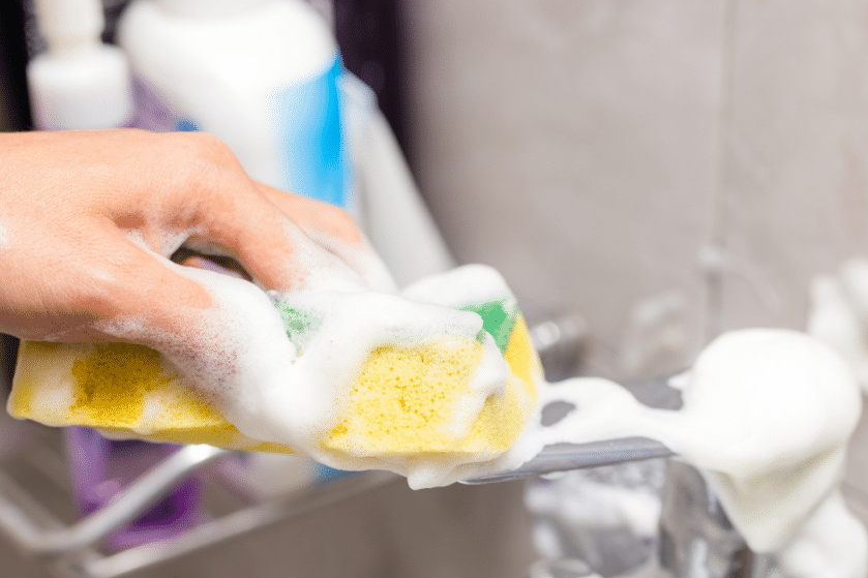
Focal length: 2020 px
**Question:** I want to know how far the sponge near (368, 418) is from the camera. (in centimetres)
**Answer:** roughly 39.8 cm

